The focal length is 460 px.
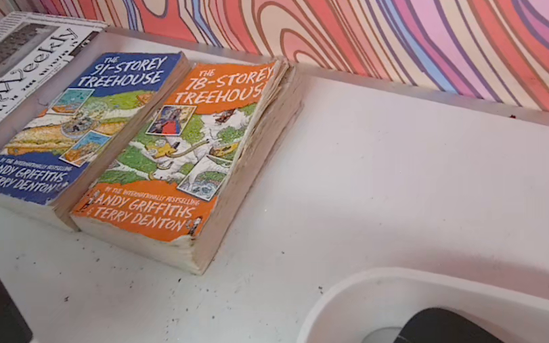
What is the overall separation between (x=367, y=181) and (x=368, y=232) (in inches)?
1.88

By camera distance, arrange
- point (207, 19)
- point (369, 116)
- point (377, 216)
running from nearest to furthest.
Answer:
point (377, 216)
point (369, 116)
point (207, 19)

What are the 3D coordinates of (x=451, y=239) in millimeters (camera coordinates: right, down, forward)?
(131, 47, 327)

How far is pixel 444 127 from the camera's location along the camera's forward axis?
399 mm

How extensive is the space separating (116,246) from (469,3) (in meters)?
0.360

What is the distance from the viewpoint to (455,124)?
39.8 centimetres

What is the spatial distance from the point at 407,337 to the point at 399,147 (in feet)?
0.630

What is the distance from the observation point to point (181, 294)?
0.346 meters

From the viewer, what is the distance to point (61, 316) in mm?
358

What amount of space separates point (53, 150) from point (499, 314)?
39.8 centimetres

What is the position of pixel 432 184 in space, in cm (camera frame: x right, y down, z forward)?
(12.9, 1.0, 36.2)

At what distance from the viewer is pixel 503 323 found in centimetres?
23.3

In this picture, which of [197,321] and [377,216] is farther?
[377,216]

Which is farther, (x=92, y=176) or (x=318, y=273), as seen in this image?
(x=92, y=176)

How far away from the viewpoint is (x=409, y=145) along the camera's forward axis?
394 mm

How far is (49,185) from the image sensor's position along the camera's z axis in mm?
407

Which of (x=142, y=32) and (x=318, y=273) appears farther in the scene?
(x=142, y=32)

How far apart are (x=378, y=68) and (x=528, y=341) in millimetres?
312

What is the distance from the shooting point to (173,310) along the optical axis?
1.111ft

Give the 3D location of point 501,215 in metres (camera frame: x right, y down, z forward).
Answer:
(0.172, 0.031, 0.330)

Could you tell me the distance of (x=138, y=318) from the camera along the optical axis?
342mm

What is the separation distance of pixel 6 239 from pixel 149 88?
18.0 cm

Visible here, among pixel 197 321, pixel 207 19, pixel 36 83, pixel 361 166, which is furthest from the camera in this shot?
pixel 207 19
